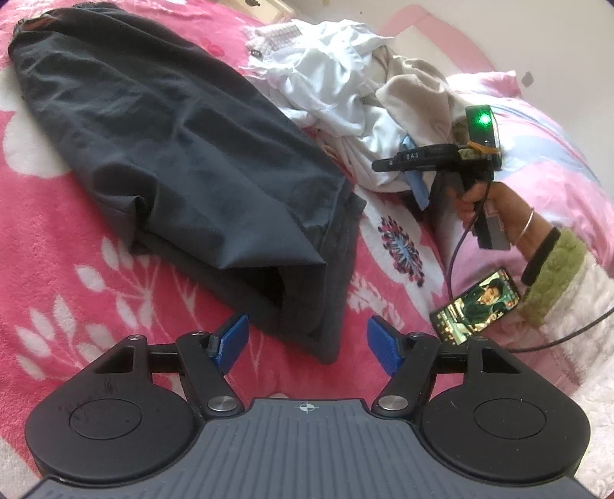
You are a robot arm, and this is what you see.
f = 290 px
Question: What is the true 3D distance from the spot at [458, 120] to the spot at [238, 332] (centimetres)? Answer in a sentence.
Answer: The estimated distance from the spot at [238, 332] to the spot at [458, 120] is 54.9 centimetres.

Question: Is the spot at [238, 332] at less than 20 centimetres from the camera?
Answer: Yes.

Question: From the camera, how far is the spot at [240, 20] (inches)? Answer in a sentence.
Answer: Relative to the camera, the spot at [240, 20] sits at a depth of 21.5 inches.

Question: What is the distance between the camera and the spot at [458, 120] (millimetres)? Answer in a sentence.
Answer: From where the picture was taken, the spot at [458, 120] is about 456 millimetres away.

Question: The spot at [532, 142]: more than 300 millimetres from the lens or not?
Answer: Yes.

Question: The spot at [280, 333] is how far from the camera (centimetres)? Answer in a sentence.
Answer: The distance between the lens and the spot at [280, 333] is 20.9 centimetres.

